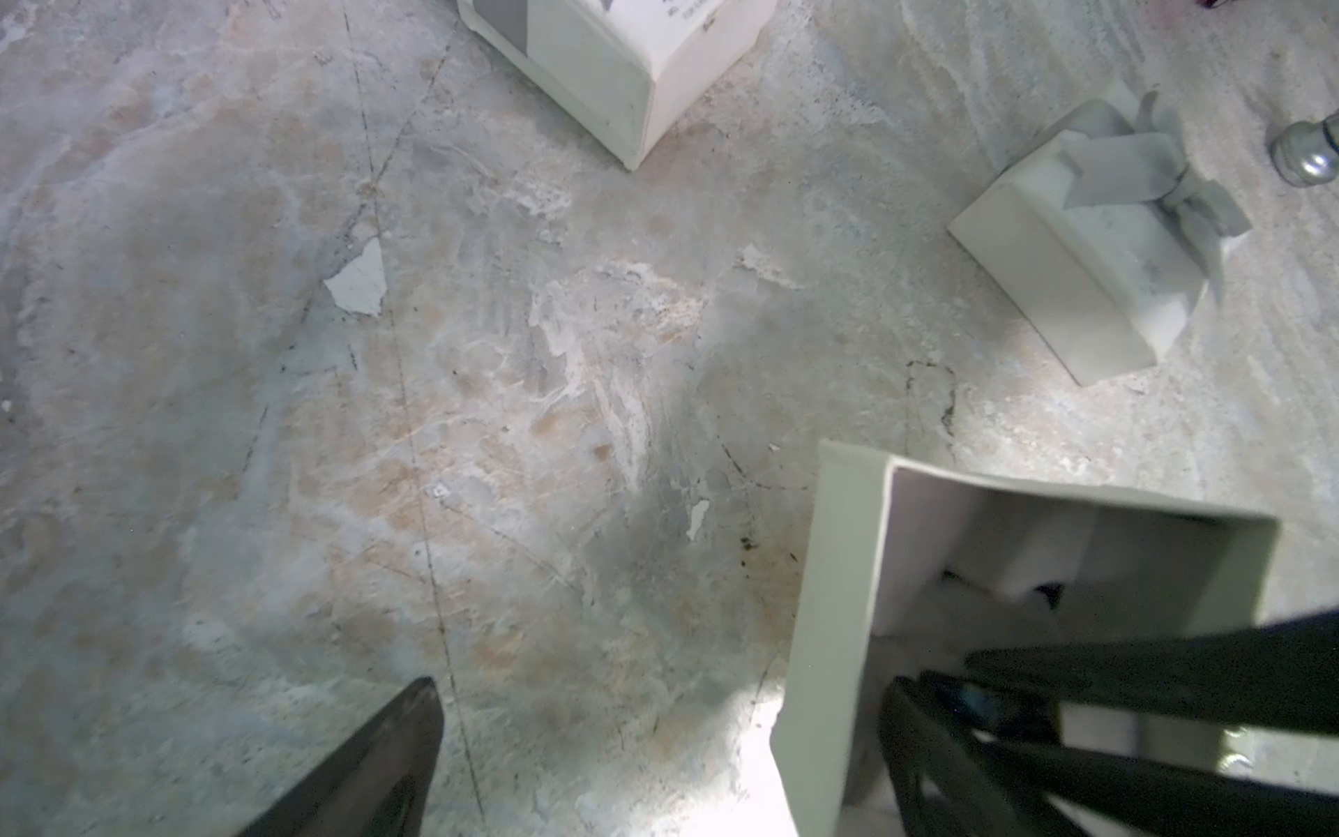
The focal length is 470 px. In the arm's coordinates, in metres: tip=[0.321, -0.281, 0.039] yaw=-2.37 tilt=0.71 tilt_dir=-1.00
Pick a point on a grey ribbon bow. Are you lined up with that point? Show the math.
Grey ribbon bow: pixel (1132, 161)
Where the gripper would land if it went straight down: (641, 656)
Gap right in the picture ~ 0.156 m
Gap up in the picture ~ 0.141 m
Picture right, in the arm's axes = (cos(yaw), sin(yaw)) = (cos(-2.37), sin(-2.37)) = (-0.717, -0.697)
Picture up, in the arm's axes = (-sin(yaw), cos(yaw)) = (0.697, -0.717)
Move = gap right * picture right + gap up * picture up = 0.156 * (-0.717, -0.697) + 0.141 * (0.697, -0.717) = (-0.014, -0.210) m
Goal = tip + move = (0.321, -0.281) + (-0.014, -0.210) = (0.307, -0.491) m
Distance to move = sqrt((-0.014)**2 + (-0.210)**2) = 0.210 m
Lined up (within 0.02 m)? 0.210 >= 0.02, so no
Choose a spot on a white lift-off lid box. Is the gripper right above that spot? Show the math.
White lift-off lid box: pixel (625, 62)
Where the gripper would land if it went straight down: (641, 656)
Gap right in the picture ~ -0.009 m
Gap up in the picture ~ 0.141 m
Picture right, in the arm's axes = (cos(yaw), sin(yaw)) = (cos(-2.37), sin(-2.37)) = (-0.717, -0.697)
Picture up, in the arm's axes = (-sin(yaw), cos(yaw)) = (0.697, -0.717)
Move = gap right * picture right + gap up * picture up = -0.009 * (-0.717, -0.697) + 0.141 * (0.697, -0.717) = (0.105, -0.095) m
Goal = tip + move = (0.321, -0.281) + (0.105, -0.095) = (0.426, -0.376) m
Distance to move = sqrt(0.105**2 + (-0.095)**2) = 0.142 m
Lined up (within 0.02 m)? 0.142 >= 0.02, so no
